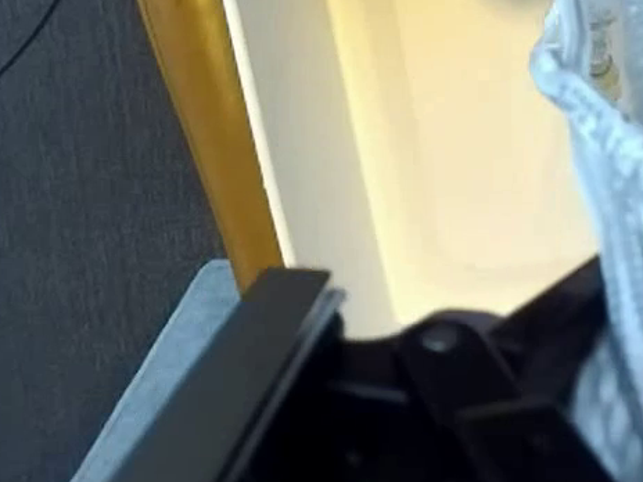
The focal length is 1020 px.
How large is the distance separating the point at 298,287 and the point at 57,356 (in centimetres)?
151.7

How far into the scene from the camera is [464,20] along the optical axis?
23.47 inches

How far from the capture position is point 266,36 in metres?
0.49

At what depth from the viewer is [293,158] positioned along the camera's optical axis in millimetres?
519

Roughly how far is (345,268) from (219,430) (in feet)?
1.58

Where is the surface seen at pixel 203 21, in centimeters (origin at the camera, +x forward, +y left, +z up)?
(58.5, 6.7, 12.5)

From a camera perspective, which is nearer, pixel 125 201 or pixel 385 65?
pixel 385 65

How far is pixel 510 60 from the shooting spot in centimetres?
60.1

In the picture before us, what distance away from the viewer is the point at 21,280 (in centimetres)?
155.6

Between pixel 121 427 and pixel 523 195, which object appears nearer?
pixel 523 195

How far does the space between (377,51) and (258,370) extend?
1.685ft

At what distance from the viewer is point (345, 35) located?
2.012 ft

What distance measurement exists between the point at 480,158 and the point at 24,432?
1.21 meters

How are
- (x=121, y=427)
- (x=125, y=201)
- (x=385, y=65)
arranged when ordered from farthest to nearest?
(x=125, y=201)
(x=121, y=427)
(x=385, y=65)

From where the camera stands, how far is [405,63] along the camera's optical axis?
61.3cm

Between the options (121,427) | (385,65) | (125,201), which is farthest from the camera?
(125,201)

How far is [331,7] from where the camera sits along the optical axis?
60.8cm

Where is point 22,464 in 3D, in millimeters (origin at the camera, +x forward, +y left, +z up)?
(1670, 456, -345)

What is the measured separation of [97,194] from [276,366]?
1.41 metres

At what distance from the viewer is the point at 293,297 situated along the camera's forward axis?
5.18 inches

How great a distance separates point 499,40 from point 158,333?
3.440 ft

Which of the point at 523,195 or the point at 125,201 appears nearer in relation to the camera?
the point at 523,195

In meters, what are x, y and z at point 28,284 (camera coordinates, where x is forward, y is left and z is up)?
(1.558, 0.423, -0.061)
